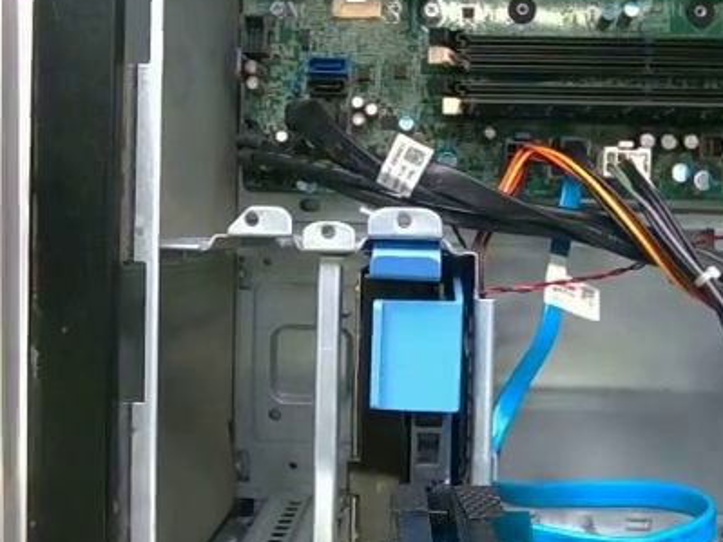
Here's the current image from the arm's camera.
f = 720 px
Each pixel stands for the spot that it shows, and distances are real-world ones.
How distant is pixel (279, 377) from pixel (408, 153)? Tell me briefly. -> My estimate is 14.2 cm.
Report the depth value at pixel (488, 60). Tell me briefly. -> Depth: 29.2 cm.
Which sits further from the lens, pixel (408, 153) or pixel (703, 31)? Tell me briefly. -> The more distant is pixel (703, 31).
closest to cam between pixel (417, 287) and pixel (223, 512)? Tell me briefly. -> Should be pixel (417, 287).
If I'm looking through this camera, how far away is pixel (279, 377)? Tell me briefly. -> Looks like 33.2 cm.
Judge whether pixel (566, 124) lies more than 20 cm away from the camera. -> yes
